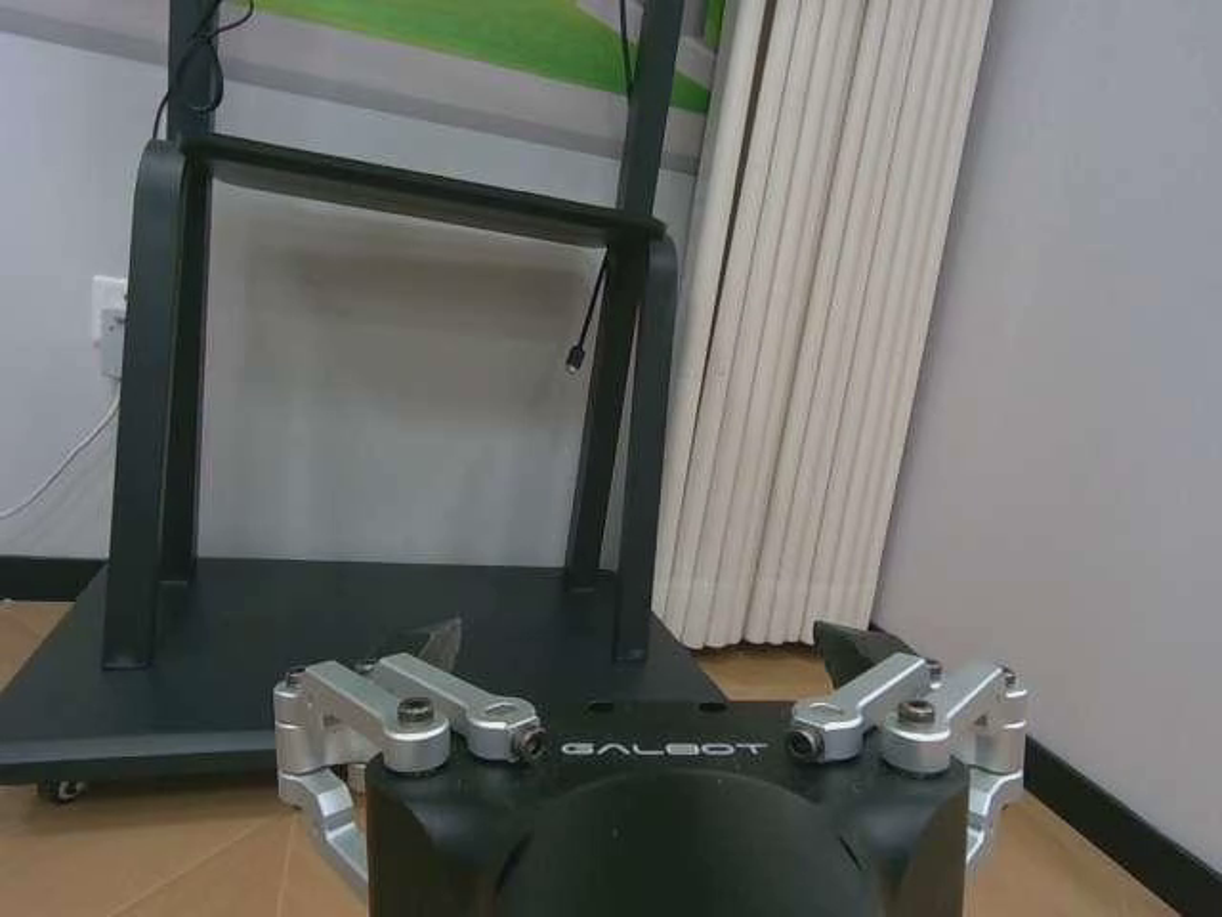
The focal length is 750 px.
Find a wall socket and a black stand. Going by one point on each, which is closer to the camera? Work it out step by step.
Wall socket: at (107, 316), depth ≈ 90.9 cm
Black stand: at (155, 677), depth ≈ 70.4 cm
Depths: 70.4 < 90.9
Closer: black stand
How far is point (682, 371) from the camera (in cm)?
101.3
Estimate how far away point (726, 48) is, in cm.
97.0
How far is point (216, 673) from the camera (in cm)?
72.8
